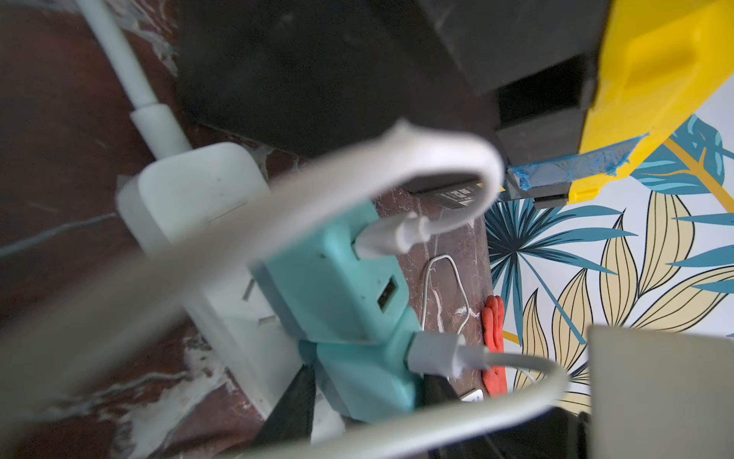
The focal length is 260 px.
**Figure out whether the surface at [481, 267] or the white power strip at [190, 199] is nearer the camera.**
the white power strip at [190, 199]

**Could you work out the distance between the surface at [99, 80] and the white power strip at [190, 199]?**
about 5.2 cm

**Distance of the surface at [307, 363] from the lens?**
about 10.6 cm

**Measure the surface at [523, 330] to the surface at [89, 419], straight line.**
about 65.8 cm

**Quick sanity check: the surface at [440, 264] more than 53 cm out from the camera? Write 1 for yes and 0 for no.**
0

**For the surface at [523, 330] and the surface at [99, 80], how much farther from the camera is the first?**
about 46.8 cm

**Give me the depth of the surface at [502, 113].**
about 9.8 cm

